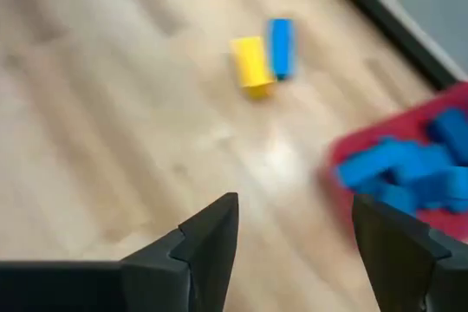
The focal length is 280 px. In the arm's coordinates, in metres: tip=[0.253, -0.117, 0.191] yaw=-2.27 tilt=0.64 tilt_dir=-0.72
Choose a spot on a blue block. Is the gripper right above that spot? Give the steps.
Blue block: pixel (282, 42)
Where the gripper would land: (278, 227)
Offset right in the image ~ 0.005 m
Offset up in the image ~ 0.215 m
Image right, in the arm's axes = (cos(yaw), sin(yaw)) = (cos(-2.27), sin(-2.27)) = (-0.644, -0.765)
Image up, in the arm's axes = (-sin(yaw), cos(yaw)) = (0.765, -0.644)
Move = offset right * image right + offset up * image up = 0.005 * (-0.644, -0.765) + 0.215 * (0.765, -0.644) = (0.161, -0.142) m
Goal = tip + move = (0.253, -0.117) + (0.161, -0.142) = (0.414, -0.259) m
Distance to move = sqrt(0.161**2 + (-0.142)**2) = 0.215 m
Lined up (within 0.02 m)? 0.215 >= 0.02, so no
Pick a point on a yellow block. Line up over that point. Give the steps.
Yellow block: pixel (255, 74)
Where the gripper would land: (278, 227)
Offset right in the image ~ -0.026 m
Offset up in the image ~ 0.163 m
Image right, in the arm's axes = (cos(yaw), sin(yaw)) = (cos(-2.27), sin(-2.27)) = (-0.644, -0.765)
Image up, in the arm's axes = (-sin(yaw), cos(yaw)) = (0.765, -0.644)
Move = offset right * image right + offset up * image up = -0.026 * (-0.644, -0.765) + 0.163 * (0.765, -0.644) = (0.141, -0.085) m
Goal = tip + move = (0.253, -0.117) + (0.141, -0.085) = (0.394, -0.202) m
Distance to move = sqrt(0.141**2 + (-0.085)**2) = 0.165 m
Already lined up (within 0.02 m)? 0.165 >= 0.02, so no
